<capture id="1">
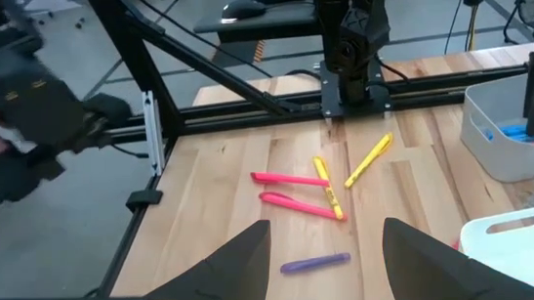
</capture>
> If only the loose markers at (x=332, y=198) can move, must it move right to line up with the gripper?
no
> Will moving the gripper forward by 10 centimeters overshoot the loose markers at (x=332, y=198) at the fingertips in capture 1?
no
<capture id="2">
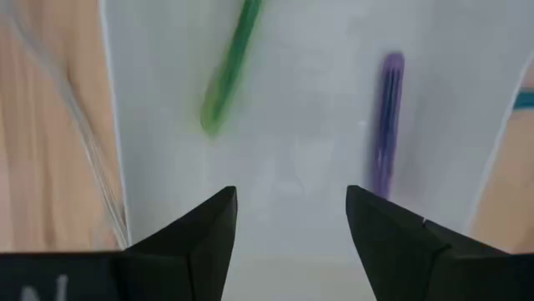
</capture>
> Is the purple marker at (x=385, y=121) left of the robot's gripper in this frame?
no
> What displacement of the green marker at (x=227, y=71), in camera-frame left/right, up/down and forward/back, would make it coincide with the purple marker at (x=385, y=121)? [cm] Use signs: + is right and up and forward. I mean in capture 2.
8.8, -2.5, 0.9
